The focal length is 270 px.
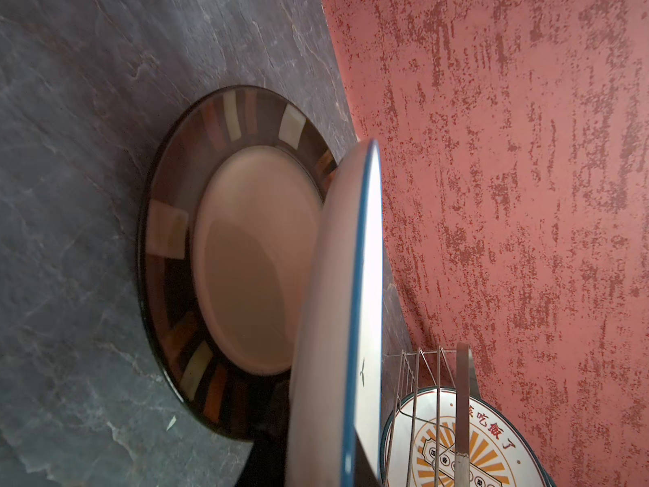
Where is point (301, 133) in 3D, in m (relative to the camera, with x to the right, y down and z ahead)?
(-0.020, -0.088, 0.232)

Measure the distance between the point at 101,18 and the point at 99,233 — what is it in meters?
0.099

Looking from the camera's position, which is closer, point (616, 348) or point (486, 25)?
point (486, 25)

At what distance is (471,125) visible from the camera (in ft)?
1.202

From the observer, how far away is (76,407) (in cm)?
10.8

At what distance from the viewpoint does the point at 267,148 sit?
200mm

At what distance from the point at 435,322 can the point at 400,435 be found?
243 millimetres

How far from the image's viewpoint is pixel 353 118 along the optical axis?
42.0cm

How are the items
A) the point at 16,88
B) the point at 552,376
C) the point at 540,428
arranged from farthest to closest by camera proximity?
the point at 540,428 → the point at 552,376 → the point at 16,88

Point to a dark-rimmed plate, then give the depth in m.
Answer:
[168,235], 0.125 m

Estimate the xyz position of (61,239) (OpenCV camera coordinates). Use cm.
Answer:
(-11.0, -0.2, 10.7)

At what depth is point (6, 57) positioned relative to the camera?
9.7 centimetres

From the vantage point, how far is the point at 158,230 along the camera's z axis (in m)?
0.119

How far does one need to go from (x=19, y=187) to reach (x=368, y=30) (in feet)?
1.292

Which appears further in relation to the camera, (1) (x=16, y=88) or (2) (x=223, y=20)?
(2) (x=223, y=20)

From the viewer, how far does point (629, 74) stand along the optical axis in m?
0.295

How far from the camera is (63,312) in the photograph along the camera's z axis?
0.106m

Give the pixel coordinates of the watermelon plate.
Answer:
(341,315)

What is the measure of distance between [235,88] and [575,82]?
14.29 inches
